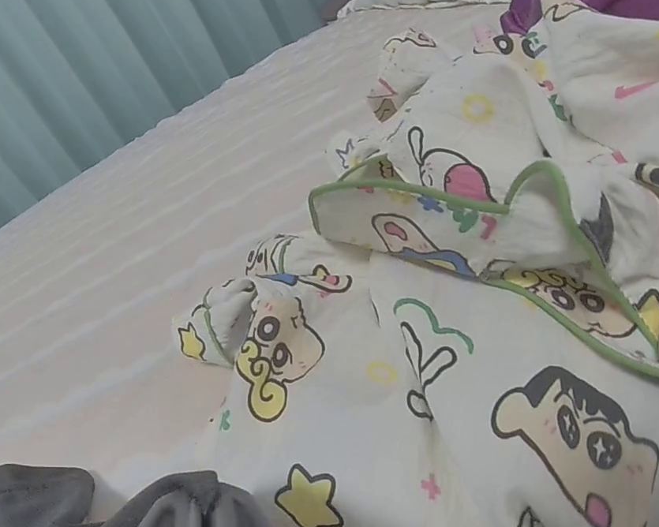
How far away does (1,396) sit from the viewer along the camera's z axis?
0.793 feet

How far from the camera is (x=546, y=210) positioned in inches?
4.51

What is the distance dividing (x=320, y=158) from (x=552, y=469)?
306 mm

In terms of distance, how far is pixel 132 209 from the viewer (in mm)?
466

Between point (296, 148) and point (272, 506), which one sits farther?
point (296, 148)

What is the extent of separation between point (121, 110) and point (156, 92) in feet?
0.432

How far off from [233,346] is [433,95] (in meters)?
0.135

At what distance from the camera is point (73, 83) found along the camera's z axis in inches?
41.69

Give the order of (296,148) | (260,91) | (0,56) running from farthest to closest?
(0,56) → (260,91) → (296,148)

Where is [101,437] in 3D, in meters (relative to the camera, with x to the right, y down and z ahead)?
(-0.116, 0.094, 0.182)

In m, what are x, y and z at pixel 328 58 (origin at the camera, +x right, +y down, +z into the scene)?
(0.013, -0.348, 0.679)

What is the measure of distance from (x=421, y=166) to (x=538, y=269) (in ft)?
0.191

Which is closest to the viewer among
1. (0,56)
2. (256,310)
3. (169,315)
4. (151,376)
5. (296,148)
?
(256,310)

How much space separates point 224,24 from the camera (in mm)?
1165

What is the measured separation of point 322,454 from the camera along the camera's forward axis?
12.2 cm

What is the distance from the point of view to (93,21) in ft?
3.276

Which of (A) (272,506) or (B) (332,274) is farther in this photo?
(B) (332,274)

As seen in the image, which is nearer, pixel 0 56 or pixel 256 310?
pixel 256 310

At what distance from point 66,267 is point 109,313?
0.179 m

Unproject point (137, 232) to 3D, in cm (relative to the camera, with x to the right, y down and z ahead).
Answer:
(-19.7, -3.4, 39.4)

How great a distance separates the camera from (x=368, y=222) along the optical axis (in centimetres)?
15.8

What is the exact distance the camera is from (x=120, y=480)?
0.156 m

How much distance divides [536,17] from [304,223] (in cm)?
19.1
